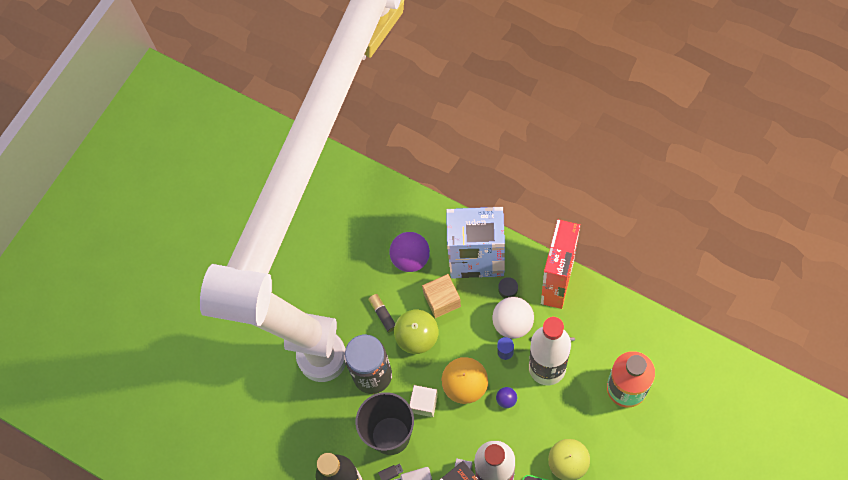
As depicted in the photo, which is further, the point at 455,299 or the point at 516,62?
the point at 516,62

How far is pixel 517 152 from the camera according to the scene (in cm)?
285.0

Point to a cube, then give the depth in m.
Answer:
(423, 401), 1.931 m

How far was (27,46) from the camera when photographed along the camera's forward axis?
9.923 ft

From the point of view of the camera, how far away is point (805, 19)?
2929 millimetres

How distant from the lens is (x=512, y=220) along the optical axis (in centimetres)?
279.2

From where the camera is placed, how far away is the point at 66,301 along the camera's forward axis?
206.4 cm

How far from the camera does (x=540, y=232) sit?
9.113 ft

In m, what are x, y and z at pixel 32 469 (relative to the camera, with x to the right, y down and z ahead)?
(-0.847, 0.497, 2.653)

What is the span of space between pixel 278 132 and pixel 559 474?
76.9 cm

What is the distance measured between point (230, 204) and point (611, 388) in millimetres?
718

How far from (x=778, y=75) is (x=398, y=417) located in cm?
144.2

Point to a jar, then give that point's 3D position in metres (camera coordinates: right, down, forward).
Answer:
(368,364), at (-0.084, 0.188, 1.852)

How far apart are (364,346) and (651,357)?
471mm

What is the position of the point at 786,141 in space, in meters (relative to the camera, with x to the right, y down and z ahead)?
(0.834, -0.227, 2.821)

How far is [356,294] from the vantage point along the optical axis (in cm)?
203.9

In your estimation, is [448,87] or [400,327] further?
[448,87]

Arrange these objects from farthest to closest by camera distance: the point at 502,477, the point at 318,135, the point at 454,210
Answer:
1. the point at 454,210
2. the point at 502,477
3. the point at 318,135

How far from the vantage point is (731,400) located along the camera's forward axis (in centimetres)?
194.2
